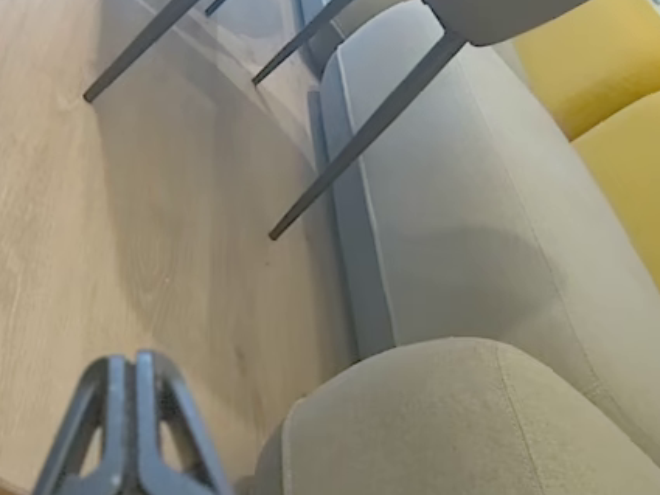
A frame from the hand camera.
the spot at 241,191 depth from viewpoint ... 125.4 centimetres.
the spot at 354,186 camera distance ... 142.8 centimetres.
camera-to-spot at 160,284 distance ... 93.2 centimetres.
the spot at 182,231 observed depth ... 103.9 centimetres.
